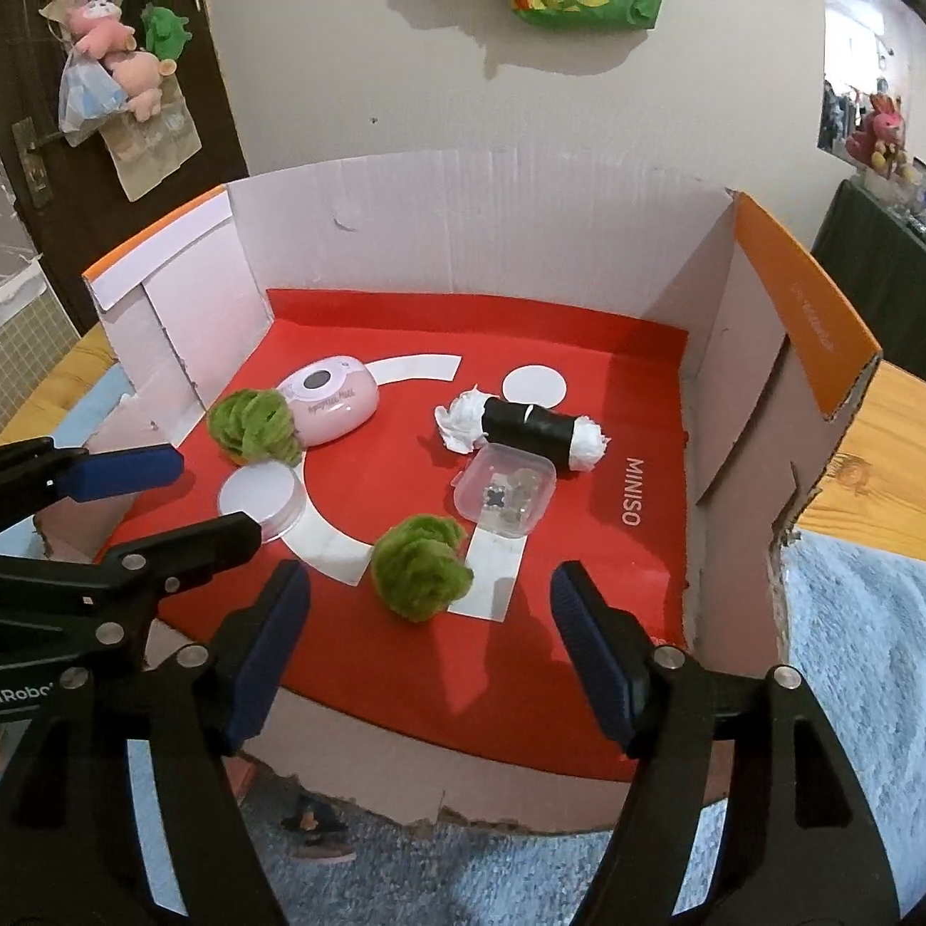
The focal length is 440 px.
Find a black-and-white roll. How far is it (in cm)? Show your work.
Pixel: (476, 419)
Edges: (435, 415), (607, 442)
Size in the image = sqrt((607 - 435)^2 + (442 - 415)^2) = 174 px
Actual size: about 6.8 cm
Depth = focal length * actual size / size in the image = 440 * 6.8 / 174 = 17.2 cm
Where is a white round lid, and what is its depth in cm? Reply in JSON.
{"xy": [266, 490], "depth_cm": 17.4}
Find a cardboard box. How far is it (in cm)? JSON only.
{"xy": [627, 252], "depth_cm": 17.3}
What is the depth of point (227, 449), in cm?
18.5
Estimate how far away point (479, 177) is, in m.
0.175
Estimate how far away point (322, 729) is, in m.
0.107
